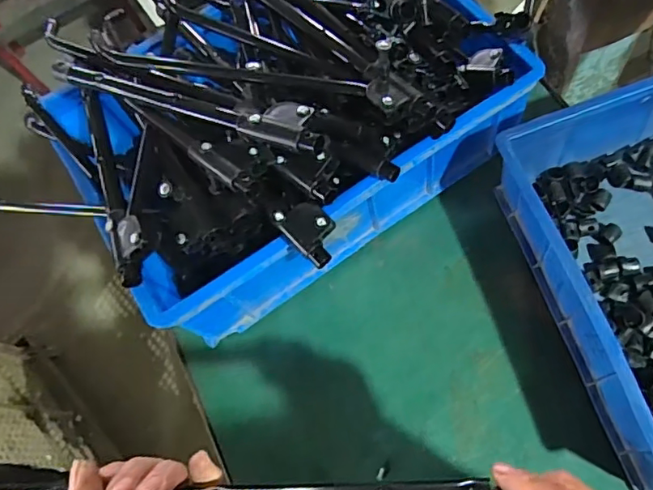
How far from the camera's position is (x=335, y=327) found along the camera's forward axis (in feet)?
2.266

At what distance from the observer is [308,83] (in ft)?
1.828

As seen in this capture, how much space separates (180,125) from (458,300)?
38.2cm

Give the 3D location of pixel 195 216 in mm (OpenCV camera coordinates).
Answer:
(-123, -29, 553)

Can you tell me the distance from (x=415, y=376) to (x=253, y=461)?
0.205 metres

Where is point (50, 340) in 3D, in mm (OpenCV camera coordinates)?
(-728, 253, 1624)

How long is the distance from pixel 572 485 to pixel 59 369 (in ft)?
5.081

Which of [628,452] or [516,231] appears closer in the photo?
[628,452]

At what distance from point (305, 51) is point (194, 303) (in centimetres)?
29.7

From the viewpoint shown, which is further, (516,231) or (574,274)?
(516,231)

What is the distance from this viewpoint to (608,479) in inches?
22.01

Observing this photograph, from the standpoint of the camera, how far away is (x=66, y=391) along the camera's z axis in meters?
1.533

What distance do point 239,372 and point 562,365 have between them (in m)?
0.389

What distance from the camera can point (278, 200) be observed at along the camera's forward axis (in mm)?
577

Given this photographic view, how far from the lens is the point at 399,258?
2.336ft

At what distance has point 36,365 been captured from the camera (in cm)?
152.0

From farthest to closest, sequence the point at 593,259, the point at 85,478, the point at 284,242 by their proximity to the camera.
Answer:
1. the point at 593,259
2. the point at 284,242
3. the point at 85,478

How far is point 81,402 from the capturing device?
1.539m

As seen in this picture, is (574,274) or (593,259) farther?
(593,259)

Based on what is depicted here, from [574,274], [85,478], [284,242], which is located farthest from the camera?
[284,242]

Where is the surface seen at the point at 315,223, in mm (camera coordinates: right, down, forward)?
(-7, -23, 547)

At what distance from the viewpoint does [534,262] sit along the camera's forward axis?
0.652 m

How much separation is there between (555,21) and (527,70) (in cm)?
57.2
